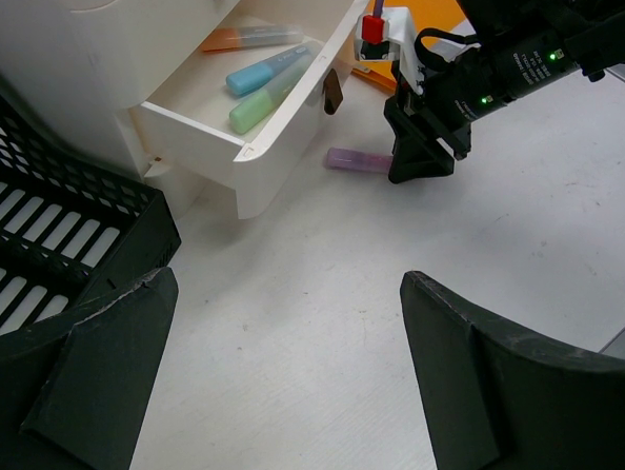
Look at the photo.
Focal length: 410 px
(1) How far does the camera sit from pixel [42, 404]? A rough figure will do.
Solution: Close to 7 cm.
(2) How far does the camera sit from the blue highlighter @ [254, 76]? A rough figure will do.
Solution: Close to 40 cm.
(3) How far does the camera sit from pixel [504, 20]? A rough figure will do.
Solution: Close to 31 cm.
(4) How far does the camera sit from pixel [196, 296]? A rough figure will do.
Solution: Close to 39 cm.
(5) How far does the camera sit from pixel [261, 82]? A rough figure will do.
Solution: Close to 41 cm.
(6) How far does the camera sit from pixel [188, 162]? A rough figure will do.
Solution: Close to 34 cm.
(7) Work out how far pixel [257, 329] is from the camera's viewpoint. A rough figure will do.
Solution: 38 cm or so.
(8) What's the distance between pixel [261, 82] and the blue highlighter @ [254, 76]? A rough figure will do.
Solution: Roughly 1 cm.
